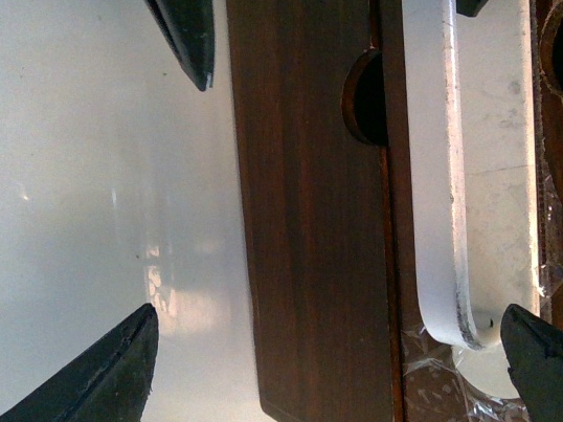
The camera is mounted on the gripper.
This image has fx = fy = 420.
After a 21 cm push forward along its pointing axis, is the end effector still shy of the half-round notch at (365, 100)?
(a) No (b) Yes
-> (a)
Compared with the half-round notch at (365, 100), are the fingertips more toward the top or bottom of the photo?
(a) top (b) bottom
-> (b)
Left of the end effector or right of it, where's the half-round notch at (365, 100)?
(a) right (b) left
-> (a)
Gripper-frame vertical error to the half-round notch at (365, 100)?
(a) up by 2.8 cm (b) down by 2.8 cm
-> (a)
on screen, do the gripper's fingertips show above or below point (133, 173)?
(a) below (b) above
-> (a)
